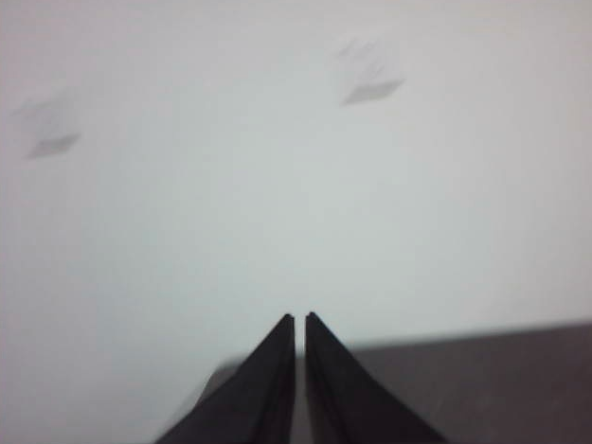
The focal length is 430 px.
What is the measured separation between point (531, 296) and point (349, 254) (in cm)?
32.0

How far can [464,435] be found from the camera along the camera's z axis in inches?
21.63

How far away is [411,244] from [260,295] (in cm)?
27.8

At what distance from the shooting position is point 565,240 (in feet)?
2.319

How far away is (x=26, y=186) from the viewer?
73.8 centimetres

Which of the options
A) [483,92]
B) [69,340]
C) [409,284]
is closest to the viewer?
[483,92]

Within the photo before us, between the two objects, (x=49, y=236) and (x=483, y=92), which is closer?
(x=483, y=92)

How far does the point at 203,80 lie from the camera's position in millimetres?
692

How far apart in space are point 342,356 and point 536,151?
707 millimetres

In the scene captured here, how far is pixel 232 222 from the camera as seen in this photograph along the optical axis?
2.411ft

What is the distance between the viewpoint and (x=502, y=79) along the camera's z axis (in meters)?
0.663

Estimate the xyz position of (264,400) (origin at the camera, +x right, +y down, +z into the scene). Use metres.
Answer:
(-0.006, 0.033, 0.078)

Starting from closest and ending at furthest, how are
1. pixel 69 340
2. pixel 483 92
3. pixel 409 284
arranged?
pixel 483 92, pixel 409 284, pixel 69 340

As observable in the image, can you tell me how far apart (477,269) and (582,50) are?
1.220 ft

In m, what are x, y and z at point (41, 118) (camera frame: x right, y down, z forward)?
(-0.418, -0.169, 0.714)

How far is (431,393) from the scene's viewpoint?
2.093 feet

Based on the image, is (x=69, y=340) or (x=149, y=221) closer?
(x=149, y=221)

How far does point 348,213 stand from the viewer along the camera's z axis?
0.718 meters

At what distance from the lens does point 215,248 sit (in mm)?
748

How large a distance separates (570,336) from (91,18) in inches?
36.82

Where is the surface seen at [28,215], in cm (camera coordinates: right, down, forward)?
(-45.9, -1.1, 74.8)

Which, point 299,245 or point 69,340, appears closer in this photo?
point 299,245

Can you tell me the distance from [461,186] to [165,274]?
0.526m
